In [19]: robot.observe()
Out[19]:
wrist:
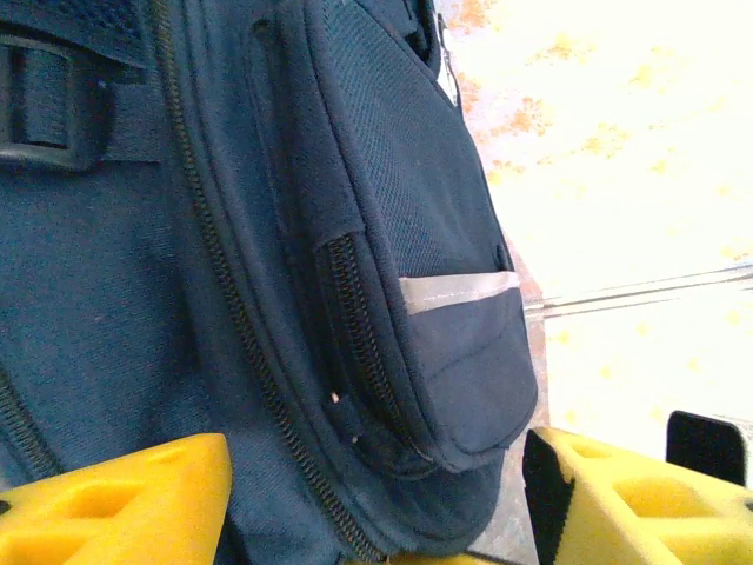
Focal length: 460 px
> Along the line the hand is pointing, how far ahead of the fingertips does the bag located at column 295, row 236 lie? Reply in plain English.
Ignoring sideways offset, the bag located at column 295, row 236 is ahead of the fingertips along the approach axis by 35 millimetres.
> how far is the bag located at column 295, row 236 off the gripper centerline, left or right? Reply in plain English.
Measured sideways from the fingers, the position of the bag located at column 295, row 236 is 20 millimetres to the left.
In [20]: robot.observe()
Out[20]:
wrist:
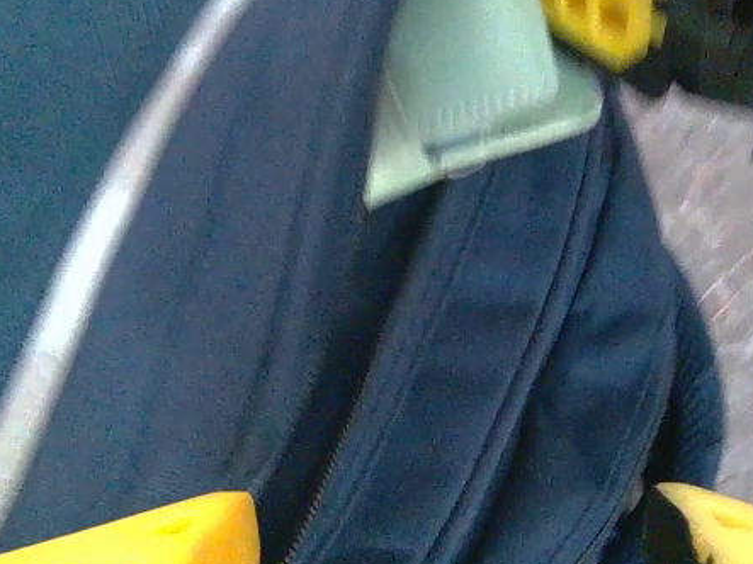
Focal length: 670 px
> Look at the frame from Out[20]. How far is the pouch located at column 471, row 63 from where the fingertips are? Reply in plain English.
The gap from the gripper tips to the pouch located at column 471, row 63 is around 103 millimetres.
